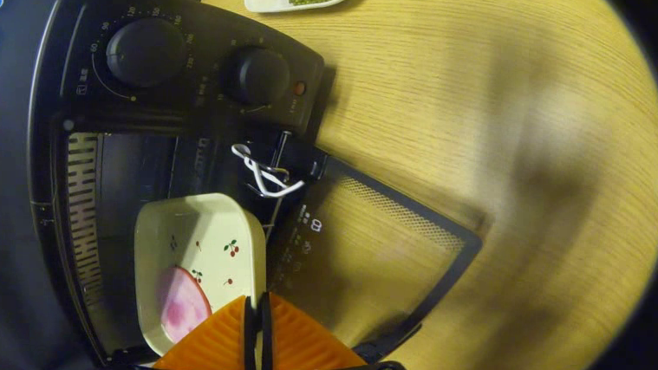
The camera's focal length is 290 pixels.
Input: what is distance of the black electric oven at (148, 126) to the camera
No need to be exact.
Output: 11cm
Input: Point (255, 119) to the black electric oven at (148, 126), how far? No need to be exact.
Output: 7cm
Input: Give me the depth of point (395, 110). No need to be exact.
Output: 18cm
Input: Is point (56, 141) more remote from the camera than point (404, 246)?
Output: no
Input: How far is point (176, 355) from me, looking through this camera? No need to be exact.
Output: 7cm
Input: depth from camera for point (146, 304)
No need to be exact.
Output: 17cm
